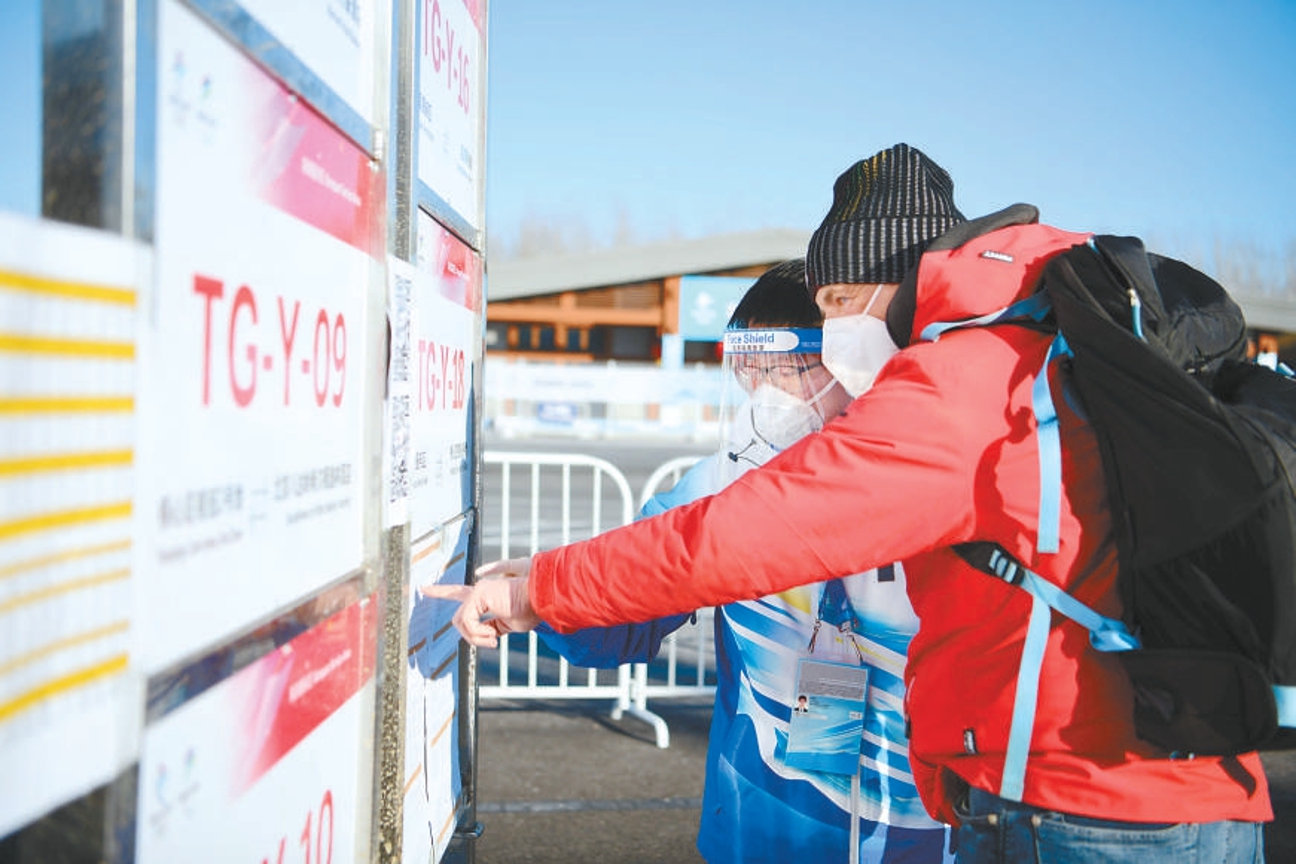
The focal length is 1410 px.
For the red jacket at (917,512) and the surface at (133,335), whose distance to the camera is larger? the red jacket at (917,512)
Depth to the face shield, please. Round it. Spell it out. six feet
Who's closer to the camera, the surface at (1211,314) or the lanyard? the surface at (1211,314)
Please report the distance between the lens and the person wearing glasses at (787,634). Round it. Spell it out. five feet
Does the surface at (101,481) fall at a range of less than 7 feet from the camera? yes
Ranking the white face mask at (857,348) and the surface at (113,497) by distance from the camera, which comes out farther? the white face mask at (857,348)
